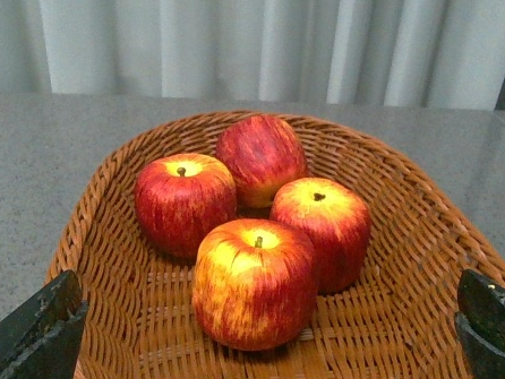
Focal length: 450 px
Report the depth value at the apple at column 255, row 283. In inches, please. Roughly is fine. The apple at column 255, row 283 sits about 9 inches away.
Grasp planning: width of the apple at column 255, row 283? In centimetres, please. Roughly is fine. Something like 7 centimetres.
